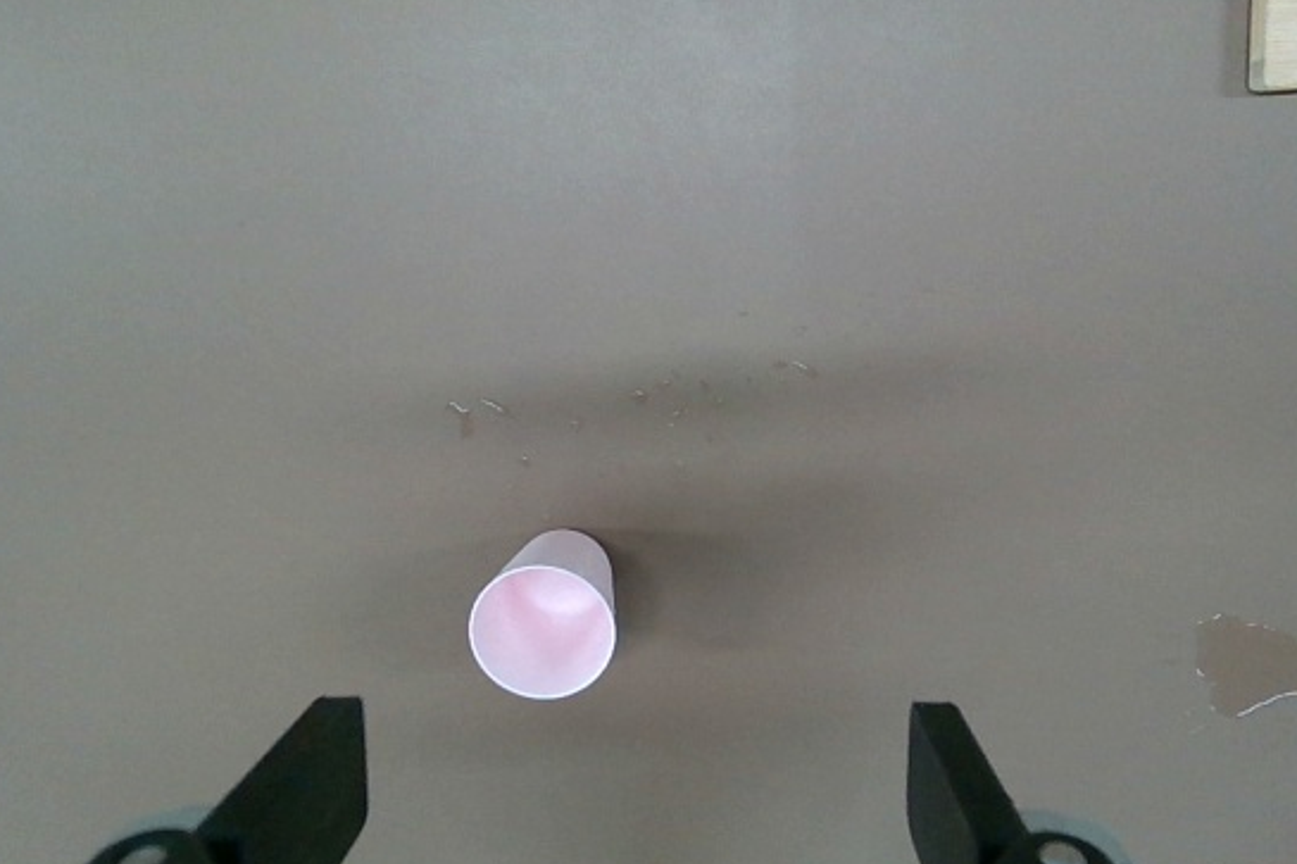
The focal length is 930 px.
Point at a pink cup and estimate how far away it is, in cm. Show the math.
Location: (541, 620)
Endpoints: (542, 536), (542, 698)
Size in pixels = 698 - 536 = 162 px
Real size: about 8.7 cm
Depth = focal length * real size / size in pixels = 930 * 8.7 / 162 = 49.9 cm
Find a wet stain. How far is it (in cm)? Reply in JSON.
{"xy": [1255, 667], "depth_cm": 57.4}
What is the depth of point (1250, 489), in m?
0.553
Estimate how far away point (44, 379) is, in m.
0.538
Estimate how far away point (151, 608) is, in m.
0.565
